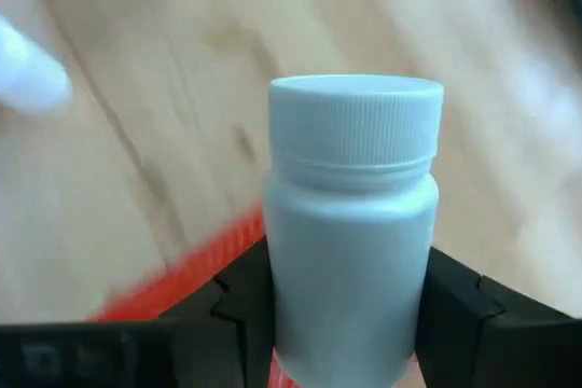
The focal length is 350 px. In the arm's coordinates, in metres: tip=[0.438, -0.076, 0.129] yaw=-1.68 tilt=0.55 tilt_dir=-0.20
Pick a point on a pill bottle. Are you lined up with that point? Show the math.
Pill bottle: pixel (352, 216)
Spot straight below the gripper: (346, 250)
Error right in the picture: about -0.006 m
Error up in the picture: about 0.005 m
Picture right, in the arm's axes = (cos(yaw), sin(yaw)) = (cos(-1.68), sin(-1.68)) = (-0.109, -0.994)
Picture up, in the arm's axes = (-sin(yaw), cos(yaw)) = (0.994, -0.109)
Move = error right * picture right + error up * picture up = -0.006 * (-0.109, -0.994) + 0.005 * (0.994, -0.109) = (0.006, 0.005) m
Target = tip + move = (0.438, -0.076) + (0.006, 0.005) = (0.444, -0.071) m
Length of the move = sqrt(0.006^2 + 0.005^2) = 0.008 m
Lined up (within 0.02 m)? 0.008 < 0.02, so yes
